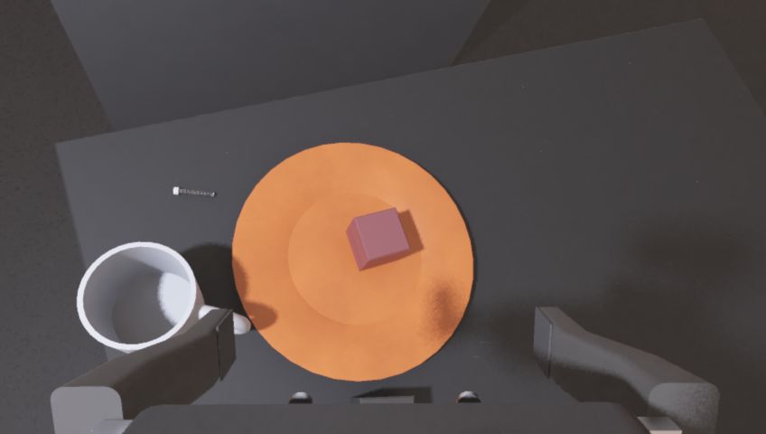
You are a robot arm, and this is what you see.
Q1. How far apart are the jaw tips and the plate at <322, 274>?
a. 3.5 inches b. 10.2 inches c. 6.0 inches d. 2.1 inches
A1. b

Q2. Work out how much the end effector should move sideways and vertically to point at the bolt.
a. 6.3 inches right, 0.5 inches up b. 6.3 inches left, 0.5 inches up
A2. b

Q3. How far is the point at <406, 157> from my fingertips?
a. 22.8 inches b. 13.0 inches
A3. b

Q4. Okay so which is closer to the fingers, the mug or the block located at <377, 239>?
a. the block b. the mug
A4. a

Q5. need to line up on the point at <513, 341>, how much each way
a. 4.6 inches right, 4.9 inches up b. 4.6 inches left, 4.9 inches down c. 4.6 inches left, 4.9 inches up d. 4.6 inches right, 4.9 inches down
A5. d

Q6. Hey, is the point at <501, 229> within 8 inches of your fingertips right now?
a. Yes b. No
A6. b

